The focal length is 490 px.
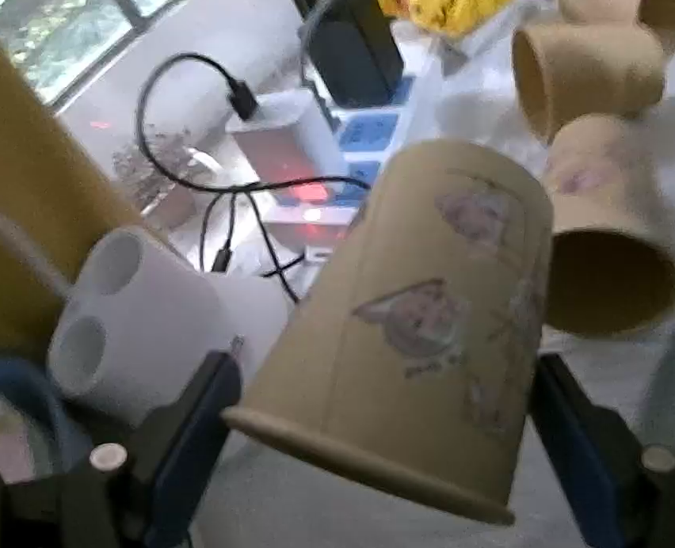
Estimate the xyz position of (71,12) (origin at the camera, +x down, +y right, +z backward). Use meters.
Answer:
(-0.801, -0.867, -1.215)

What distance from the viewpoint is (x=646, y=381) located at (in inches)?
6.78

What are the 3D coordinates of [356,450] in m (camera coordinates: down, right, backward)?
(0.029, 0.003, -0.076)

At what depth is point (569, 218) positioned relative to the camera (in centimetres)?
15.2

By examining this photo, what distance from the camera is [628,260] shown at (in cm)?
18.5

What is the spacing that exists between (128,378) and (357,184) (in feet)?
0.480

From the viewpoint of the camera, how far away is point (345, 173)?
261 millimetres

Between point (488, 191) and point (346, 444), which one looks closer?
point (346, 444)

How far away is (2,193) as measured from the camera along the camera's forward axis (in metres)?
0.174

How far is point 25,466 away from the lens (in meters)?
0.175

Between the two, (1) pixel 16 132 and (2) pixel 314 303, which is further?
(1) pixel 16 132

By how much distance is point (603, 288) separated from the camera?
0.627ft

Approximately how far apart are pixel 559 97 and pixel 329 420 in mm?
213

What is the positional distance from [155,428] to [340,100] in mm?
255

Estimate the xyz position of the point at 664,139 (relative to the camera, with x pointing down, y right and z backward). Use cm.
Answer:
(-7.6, 19.0, -23.0)

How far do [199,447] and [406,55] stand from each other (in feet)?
0.999

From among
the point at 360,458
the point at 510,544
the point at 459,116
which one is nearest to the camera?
the point at 360,458

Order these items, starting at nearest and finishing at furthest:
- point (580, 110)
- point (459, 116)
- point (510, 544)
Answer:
point (510, 544), point (580, 110), point (459, 116)

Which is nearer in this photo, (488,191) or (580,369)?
(488,191)

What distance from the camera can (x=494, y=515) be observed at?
0.263ft

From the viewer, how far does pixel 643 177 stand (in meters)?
0.161

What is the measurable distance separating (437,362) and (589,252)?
0.145 meters

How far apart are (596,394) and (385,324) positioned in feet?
0.455
